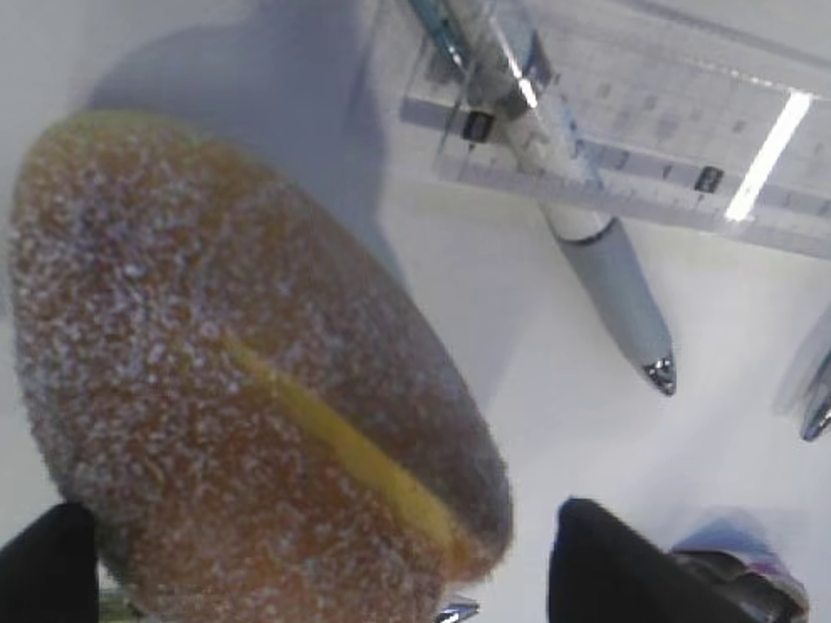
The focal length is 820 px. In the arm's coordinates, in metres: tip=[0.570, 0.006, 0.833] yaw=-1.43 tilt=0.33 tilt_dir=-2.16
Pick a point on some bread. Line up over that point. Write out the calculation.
Bread: at (250, 455)
Where the gripper would land: (325, 560)
Gap right in the image ~ -0.011 m
Gap up in the image ~ 0.024 m
Image right, in the arm's axes = (cos(yaw), sin(yaw)) = (cos(-1.43), sin(-1.43)) = (0.140, -0.990)
Image up, in the arm's axes = (-sin(yaw), cos(yaw)) = (0.990, 0.140)
Move = gap right * image right + gap up * image up = -0.011 * (0.140, -0.990) + 0.024 * (0.990, 0.140) = (0.022, 0.014) m
Goal = tip + move = (0.570, 0.006) + (0.022, 0.014) = (0.592, 0.020) m
Length of the move = sqrt(0.022**2 + 0.014**2) = 0.026 m
Lined up already (within 0.02 m)? 0.026 >= 0.02, so no
